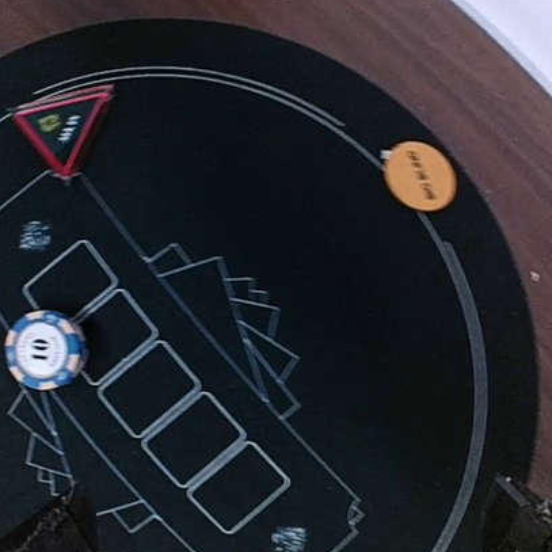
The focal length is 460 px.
Required end-effector translation to the red triangle marker at <61, 122>? Roughly is fine.
left by 14 centimetres; up by 7 centimetres; forward by 20 centimetres
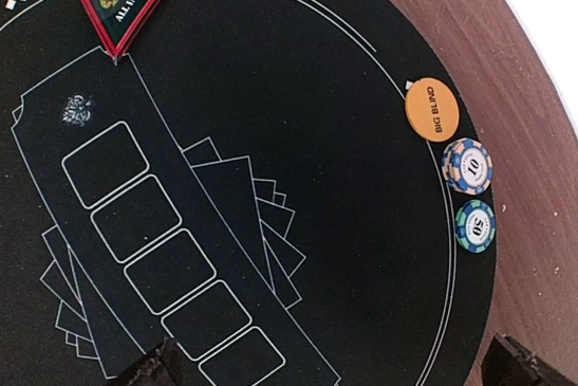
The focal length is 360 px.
Required end-effector translation to the red triangle marker at <118, 2>? Roughly is fine.
left by 13 centimetres; up by 11 centimetres; forward by 14 centimetres
